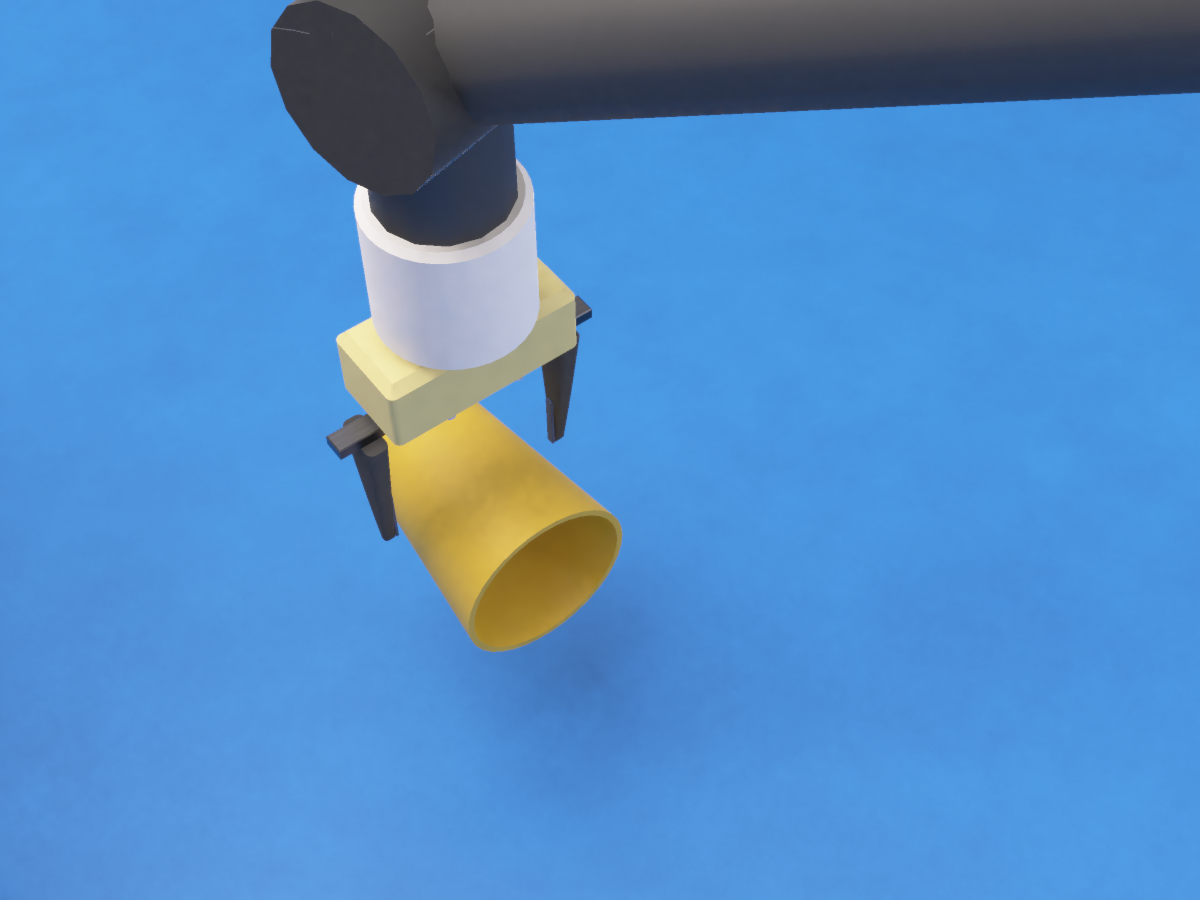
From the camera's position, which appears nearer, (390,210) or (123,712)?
(390,210)

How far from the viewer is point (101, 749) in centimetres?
90.7

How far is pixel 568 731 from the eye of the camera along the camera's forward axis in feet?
2.959

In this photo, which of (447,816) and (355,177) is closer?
(355,177)

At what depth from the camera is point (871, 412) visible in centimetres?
105.0

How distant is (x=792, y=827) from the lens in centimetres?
85.8

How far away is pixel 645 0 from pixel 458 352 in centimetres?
21.0

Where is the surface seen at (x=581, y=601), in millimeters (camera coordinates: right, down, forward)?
(-9, 70, 847)

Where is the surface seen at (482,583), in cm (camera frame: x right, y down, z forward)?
(-5.0, 5.7, 78.0)

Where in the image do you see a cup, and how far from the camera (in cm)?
[488,516], 78.9 cm

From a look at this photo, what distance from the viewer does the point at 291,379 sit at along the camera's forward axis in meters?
1.091

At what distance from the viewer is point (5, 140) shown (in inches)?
50.25

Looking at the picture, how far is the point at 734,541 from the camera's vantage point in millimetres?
985

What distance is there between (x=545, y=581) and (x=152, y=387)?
0.352 metres

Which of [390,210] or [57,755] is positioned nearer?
[390,210]

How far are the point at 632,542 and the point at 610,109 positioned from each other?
0.453 m

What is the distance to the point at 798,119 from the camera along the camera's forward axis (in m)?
1.253

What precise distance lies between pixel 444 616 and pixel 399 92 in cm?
42.2
